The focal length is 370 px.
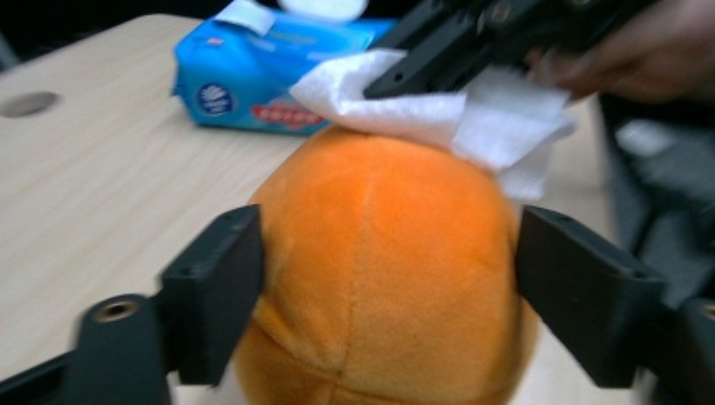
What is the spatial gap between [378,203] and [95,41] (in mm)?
547

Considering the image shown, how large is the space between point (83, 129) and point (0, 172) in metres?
0.068

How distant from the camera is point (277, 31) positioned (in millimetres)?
315

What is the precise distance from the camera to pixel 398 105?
0.113m

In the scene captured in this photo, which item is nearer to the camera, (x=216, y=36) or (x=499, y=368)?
(x=499, y=368)

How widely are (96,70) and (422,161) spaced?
449mm

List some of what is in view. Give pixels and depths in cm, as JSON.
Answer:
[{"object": "wipe", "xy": [473, 118], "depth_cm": 14.4}, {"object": "ball", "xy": [380, 270], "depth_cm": 7.8}]

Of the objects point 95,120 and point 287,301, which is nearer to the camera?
point 287,301

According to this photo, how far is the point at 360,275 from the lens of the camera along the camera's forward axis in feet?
0.252

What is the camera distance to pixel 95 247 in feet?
0.769

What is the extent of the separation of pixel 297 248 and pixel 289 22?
303 mm

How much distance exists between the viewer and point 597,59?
142mm

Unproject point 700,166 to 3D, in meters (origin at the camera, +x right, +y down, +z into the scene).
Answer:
(1.254, -0.134, 1.329)

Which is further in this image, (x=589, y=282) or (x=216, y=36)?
(x=216, y=36)

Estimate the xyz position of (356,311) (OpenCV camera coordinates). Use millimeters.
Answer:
(0, 22, 74)

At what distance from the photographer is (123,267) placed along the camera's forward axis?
224 millimetres

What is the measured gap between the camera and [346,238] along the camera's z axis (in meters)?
0.081

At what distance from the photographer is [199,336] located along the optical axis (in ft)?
0.211
